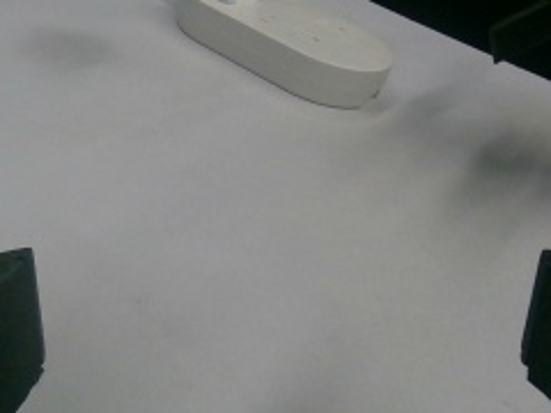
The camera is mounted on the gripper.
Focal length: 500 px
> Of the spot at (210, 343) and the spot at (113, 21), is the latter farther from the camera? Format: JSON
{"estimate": true}
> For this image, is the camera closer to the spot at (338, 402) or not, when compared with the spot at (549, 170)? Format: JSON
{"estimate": true}
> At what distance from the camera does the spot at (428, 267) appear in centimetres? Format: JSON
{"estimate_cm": 25.8}
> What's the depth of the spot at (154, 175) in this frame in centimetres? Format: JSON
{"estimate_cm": 25.1}
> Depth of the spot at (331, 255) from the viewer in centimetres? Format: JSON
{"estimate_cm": 24.3}
